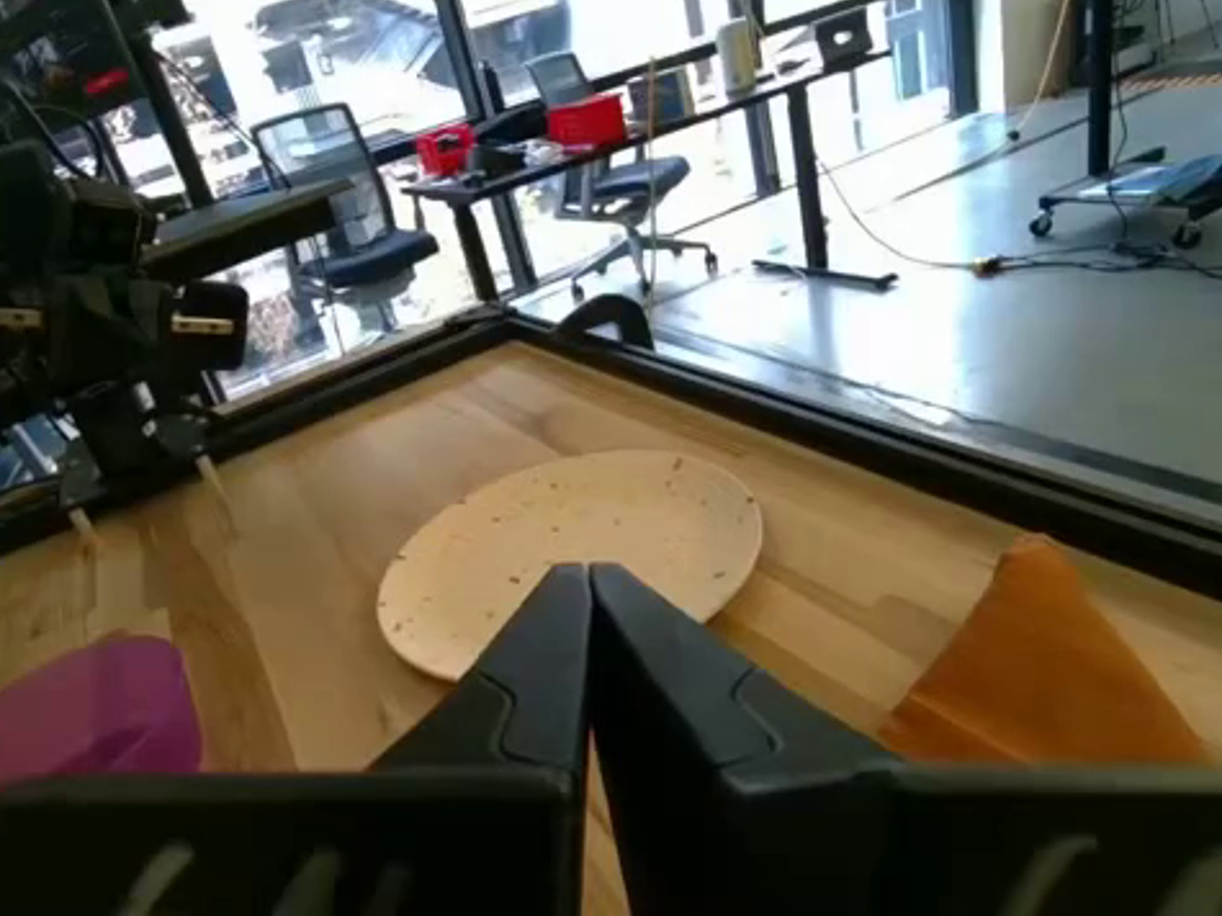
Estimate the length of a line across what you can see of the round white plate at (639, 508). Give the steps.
Real size ~ 20.9 cm
Edge pixels: (380, 598), (758, 511)
Size in pixels = sqrt((758 - 380)**2 + (598 - 511)**2) = 388 px
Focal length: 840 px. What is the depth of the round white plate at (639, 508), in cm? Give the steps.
Depth = focal length * real size / size in pixels = 840 * 20.9 / 388 = 45.2 cm
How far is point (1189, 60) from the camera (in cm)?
422.0
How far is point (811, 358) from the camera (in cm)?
305.0
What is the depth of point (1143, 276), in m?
2.895
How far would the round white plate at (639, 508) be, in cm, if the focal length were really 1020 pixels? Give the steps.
Depth = focal length * real size / size in pixels = 1020 * 20.9 / 388 = 54.9 cm
